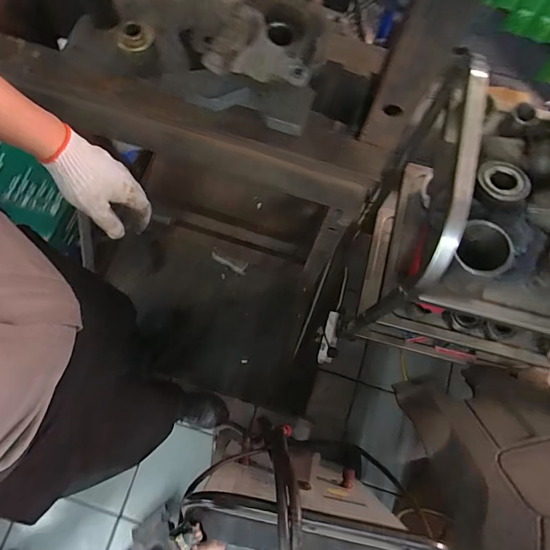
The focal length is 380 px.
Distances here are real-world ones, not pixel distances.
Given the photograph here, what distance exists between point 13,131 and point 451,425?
1092mm

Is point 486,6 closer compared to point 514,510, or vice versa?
point 514,510

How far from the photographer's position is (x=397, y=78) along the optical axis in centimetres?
43.1

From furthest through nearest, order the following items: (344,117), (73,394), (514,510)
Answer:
1. (514,510)
2. (344,117)
3. (73,394)

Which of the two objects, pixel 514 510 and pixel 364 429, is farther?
pixel 364 429

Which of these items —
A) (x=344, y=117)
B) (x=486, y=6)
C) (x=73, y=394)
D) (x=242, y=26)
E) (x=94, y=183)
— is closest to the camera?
(x=242, y=26)

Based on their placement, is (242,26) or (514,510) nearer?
(242,26)

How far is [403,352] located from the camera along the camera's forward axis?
1.28 m

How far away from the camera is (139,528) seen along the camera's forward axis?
1165 millimetres

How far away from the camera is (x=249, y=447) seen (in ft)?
2.97

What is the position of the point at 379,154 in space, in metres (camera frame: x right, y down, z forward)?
(0.150, -0.172, 0.549)

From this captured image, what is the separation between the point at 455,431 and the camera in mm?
999

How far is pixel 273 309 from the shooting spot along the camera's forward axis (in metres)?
1.35

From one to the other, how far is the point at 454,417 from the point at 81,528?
45.07 inches

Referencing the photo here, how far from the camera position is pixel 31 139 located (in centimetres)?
41.6

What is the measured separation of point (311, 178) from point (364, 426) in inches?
40.25

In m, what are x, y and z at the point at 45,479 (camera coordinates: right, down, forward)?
(-0.281, 0.250, 0.472)

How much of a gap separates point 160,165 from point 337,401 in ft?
3.57

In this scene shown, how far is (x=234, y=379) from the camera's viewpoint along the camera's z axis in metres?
1.31

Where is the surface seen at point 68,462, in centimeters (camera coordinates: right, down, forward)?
(-27.2, 24.7, 50.8)

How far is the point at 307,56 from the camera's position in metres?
0.48

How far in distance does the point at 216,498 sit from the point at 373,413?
0.95 m

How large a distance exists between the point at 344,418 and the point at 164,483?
2.088 feet
